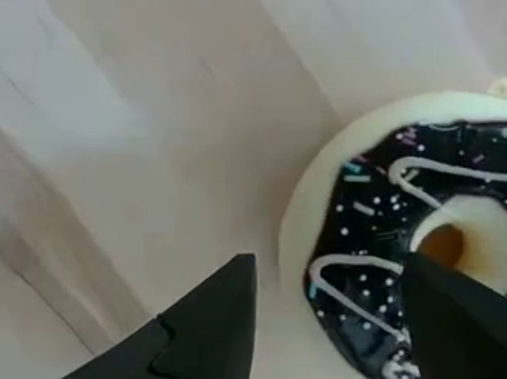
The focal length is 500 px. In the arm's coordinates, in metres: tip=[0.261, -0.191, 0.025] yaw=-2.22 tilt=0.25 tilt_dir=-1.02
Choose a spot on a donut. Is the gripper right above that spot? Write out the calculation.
Donut: pixel (447, 177)
Spot straight below the gripper: (335, 272)
Offset right in the picture ≈ 0.026 m
Offset up in the picture ≈ 0.021 m
Picture right, in the arm's axes = (cos(yaw), sin(yaw)) = (cos(-2.22), sin(-2.22)) = (-0.605, -0.797)
Picture up, in the arm's axes = (-sin(yaw), cos(yaw)) = (0.797, -0.605)
Move = offset right × picture right + offset up × picture up = 0.026 × (-0.605, -0.797) + 0.021 × (0.797, -0.605) = (0.001, -0.033) m
New position = tip + move = (0.261, -0.191) + (0.001, -0.033) = (0.262, -0.224) m
Distance to move = √(0.001² + (-0.033)²) = 0.033 m
Lined up (within 0.02 m)? 0.033 ≥ 0.02, so no
